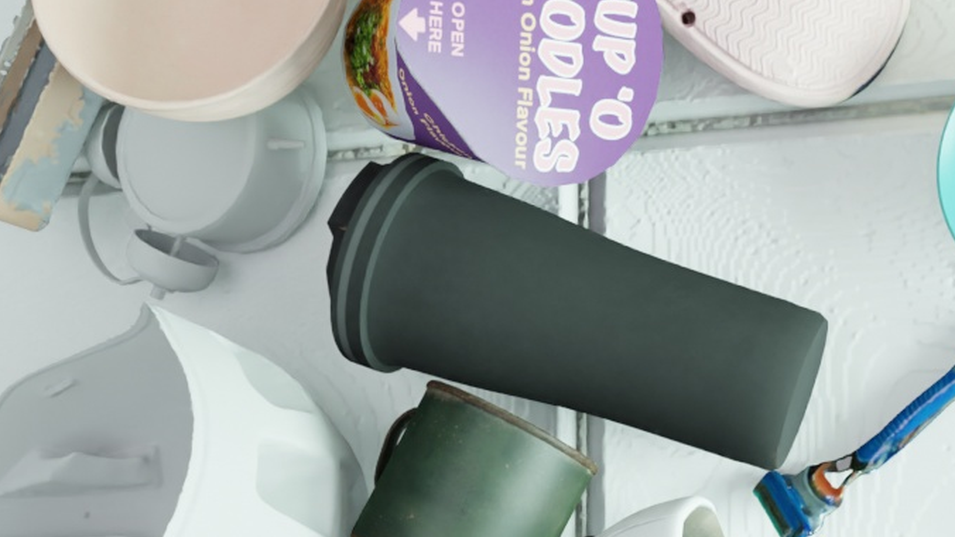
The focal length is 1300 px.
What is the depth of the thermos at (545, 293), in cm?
59.3
